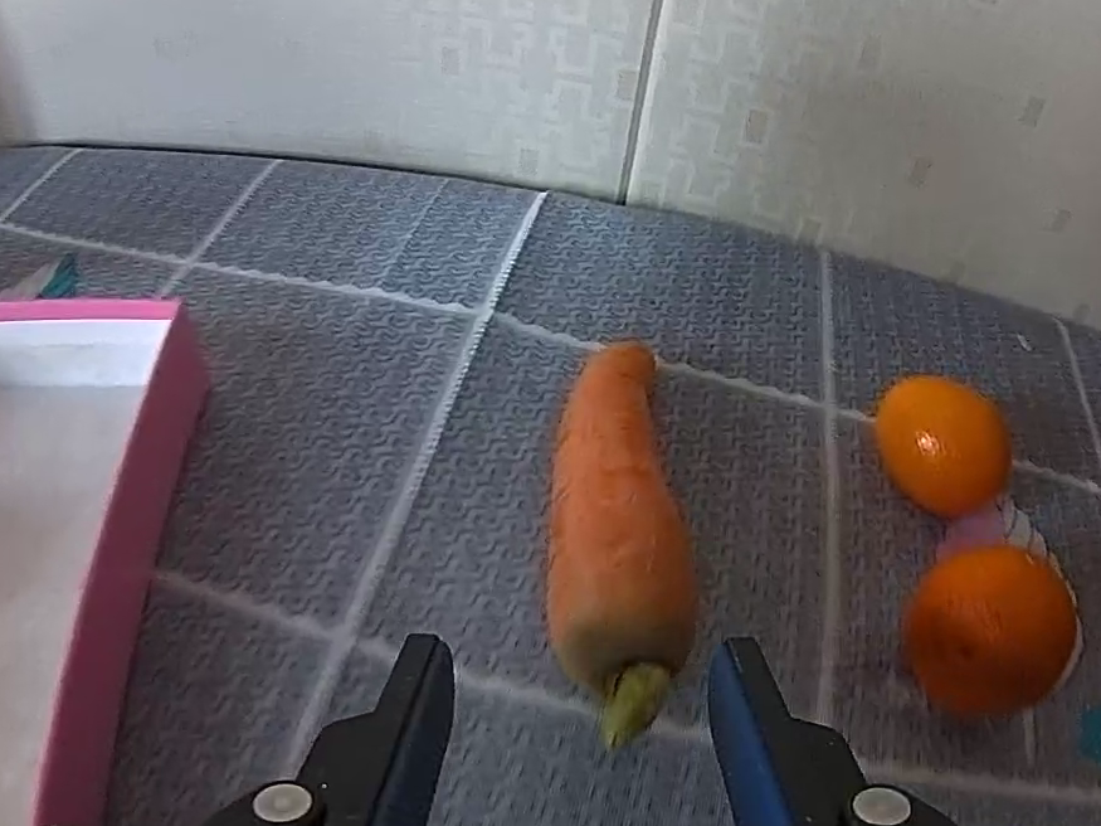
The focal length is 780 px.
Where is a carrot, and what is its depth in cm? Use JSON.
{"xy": [619, 533], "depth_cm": 15.1}
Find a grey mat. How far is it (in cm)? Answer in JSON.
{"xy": [357, 356], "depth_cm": 20.8}
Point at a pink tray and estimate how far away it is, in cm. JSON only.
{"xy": [150, 457], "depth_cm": 15.5}
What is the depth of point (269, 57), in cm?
25.0
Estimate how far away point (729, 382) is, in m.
0.220
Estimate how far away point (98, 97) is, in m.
0.266
